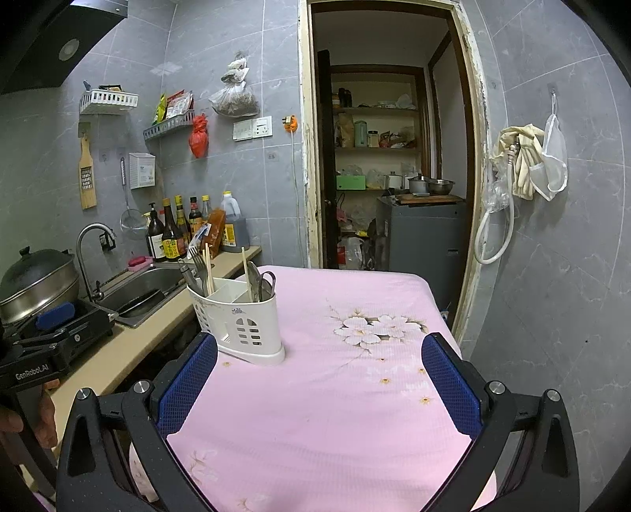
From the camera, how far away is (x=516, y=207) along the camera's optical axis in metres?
0.653

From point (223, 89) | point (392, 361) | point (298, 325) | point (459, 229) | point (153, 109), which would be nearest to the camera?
point (392, 361)

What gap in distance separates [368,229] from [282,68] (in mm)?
1426

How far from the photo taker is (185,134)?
2.931 feet

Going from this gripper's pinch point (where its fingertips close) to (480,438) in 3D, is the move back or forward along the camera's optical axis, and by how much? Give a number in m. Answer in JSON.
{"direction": "back", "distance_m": 0.087}

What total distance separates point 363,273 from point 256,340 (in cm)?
39.5

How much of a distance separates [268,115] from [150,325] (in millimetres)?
851

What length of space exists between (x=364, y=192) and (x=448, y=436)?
205.3 cm

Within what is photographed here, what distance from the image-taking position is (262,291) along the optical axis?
14.54 inches

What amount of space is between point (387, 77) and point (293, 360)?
2371 millimetres

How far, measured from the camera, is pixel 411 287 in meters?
0.615

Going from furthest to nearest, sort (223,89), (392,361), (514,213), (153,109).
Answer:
(153,109) → (223,89) → (514,213) → (392,361)

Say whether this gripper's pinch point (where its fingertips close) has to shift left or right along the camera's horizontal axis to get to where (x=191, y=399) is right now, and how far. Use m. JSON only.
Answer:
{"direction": "left", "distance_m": 0.050}

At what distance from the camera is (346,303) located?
58.0cm

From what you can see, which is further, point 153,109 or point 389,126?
point 389,126

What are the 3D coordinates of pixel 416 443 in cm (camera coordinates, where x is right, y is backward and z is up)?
(12.6, -22.7, -22.5)

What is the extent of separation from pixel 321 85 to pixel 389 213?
3.580 ft

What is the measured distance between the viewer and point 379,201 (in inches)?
60.66

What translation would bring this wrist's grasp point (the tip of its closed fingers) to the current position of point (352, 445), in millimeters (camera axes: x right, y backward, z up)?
(43, -110, -188)

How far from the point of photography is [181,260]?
91.0 centimetres

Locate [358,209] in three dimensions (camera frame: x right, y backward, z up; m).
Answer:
(0.368, -2.110, 0.508)

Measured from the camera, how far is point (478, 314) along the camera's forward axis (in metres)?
0.957

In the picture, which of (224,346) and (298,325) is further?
(298,325)

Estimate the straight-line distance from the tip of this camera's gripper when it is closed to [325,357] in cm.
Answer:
30.4

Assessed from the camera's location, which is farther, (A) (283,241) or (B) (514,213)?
(A) (283,241)

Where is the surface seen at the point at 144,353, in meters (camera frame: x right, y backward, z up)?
(-0.371, -0.398, -0.188)

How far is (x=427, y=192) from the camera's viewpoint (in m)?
1.388
